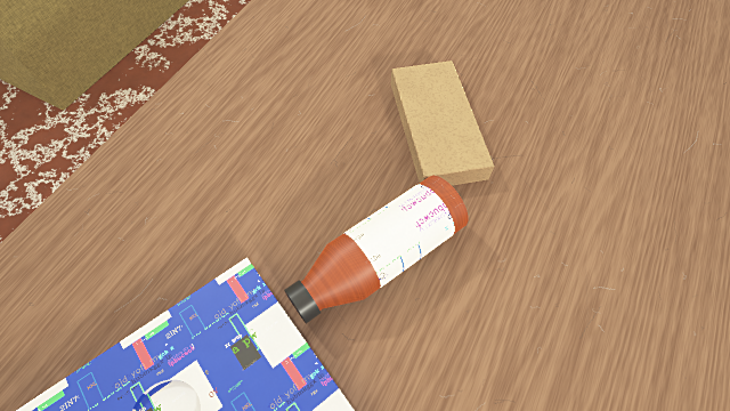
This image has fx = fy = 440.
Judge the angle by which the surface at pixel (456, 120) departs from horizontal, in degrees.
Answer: 0
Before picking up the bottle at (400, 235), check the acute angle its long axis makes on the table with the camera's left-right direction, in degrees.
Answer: 37
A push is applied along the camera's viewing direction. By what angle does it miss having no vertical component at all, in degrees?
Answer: 60
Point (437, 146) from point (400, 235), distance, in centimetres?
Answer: 11.3
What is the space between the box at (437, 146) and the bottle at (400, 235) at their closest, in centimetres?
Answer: 0.6
